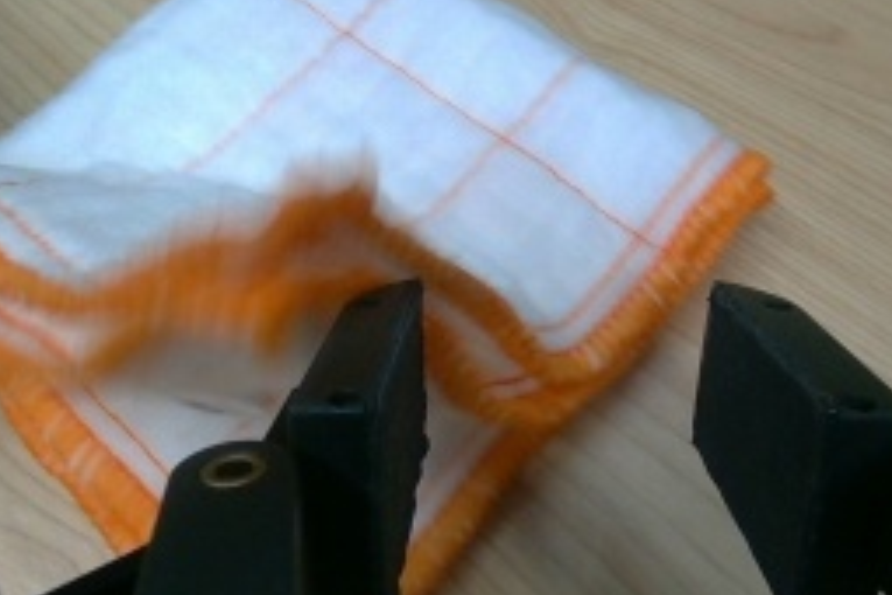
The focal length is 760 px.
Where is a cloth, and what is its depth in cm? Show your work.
Position in the image: (337, 131)
Opposite edges: (77, 498), (515, 7)
Apparent span = √((515 − 77)² + (498 − 7)²) = 658 px
True span ≈ 13.6 cm
Depth = focal length × true span ÷ apparent span = 760 × 13.6 ÷ 658 = 15.7 cm
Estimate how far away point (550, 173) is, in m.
0.154
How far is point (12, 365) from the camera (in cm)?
14.5
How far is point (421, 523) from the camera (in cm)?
13.3
